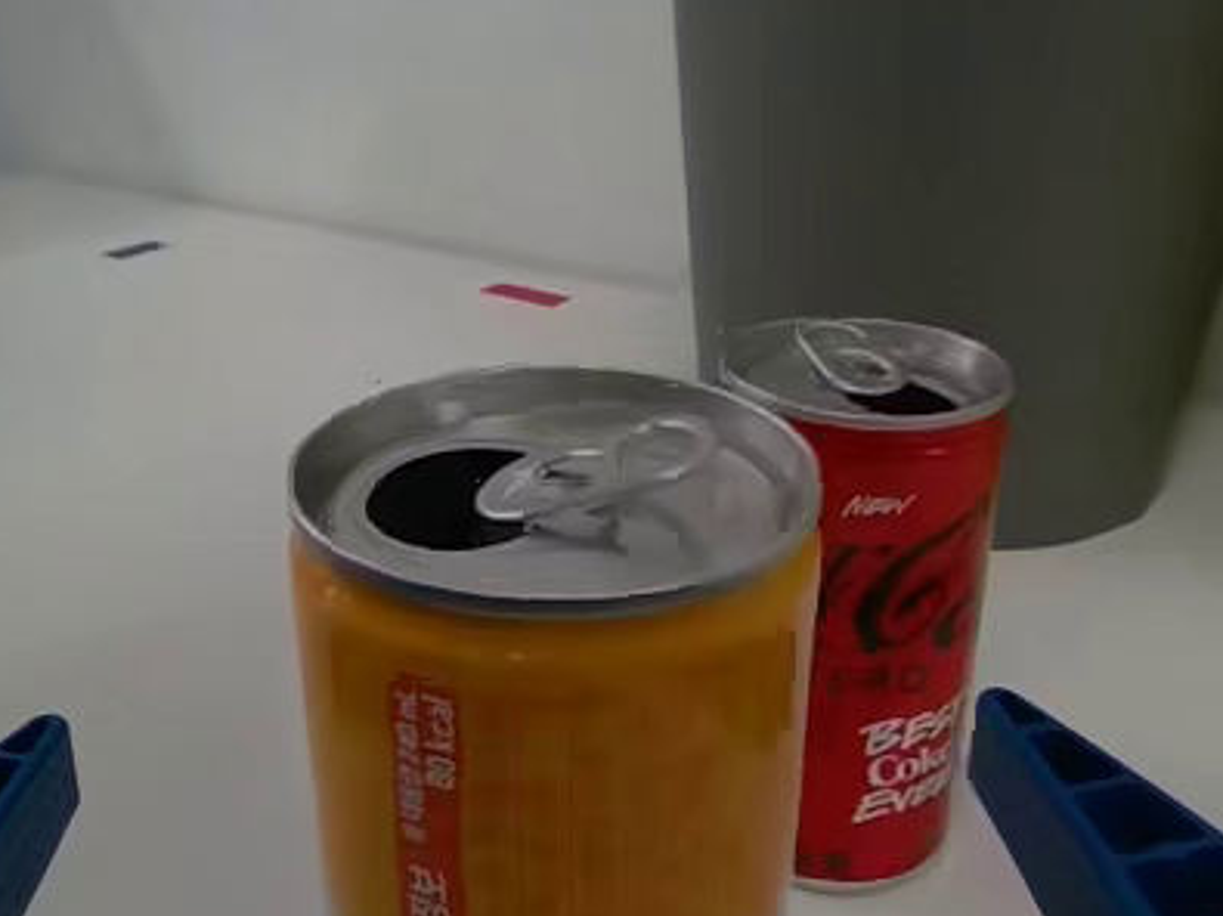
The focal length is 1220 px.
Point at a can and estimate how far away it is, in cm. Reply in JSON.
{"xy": [558, 697], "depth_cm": 10.1}
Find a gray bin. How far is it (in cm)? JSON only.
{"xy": [1023, 29], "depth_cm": 30.3}
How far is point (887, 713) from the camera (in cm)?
22.3
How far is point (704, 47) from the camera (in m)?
0.363
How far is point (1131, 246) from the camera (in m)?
0.332
